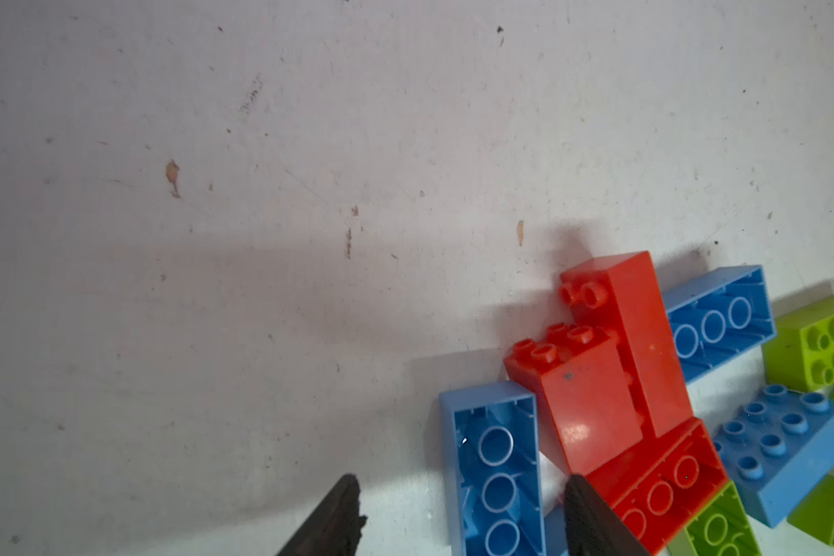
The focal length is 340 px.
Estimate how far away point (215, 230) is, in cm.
11.4
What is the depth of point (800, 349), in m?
0.169
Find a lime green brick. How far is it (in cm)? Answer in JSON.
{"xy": [716, 555], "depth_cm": 15.2}
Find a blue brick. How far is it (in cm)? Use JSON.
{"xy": [792, 433], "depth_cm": 15.8}
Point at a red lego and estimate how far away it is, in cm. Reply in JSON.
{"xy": [569, 367], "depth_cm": 11.8}
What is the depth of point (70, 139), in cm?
10.3
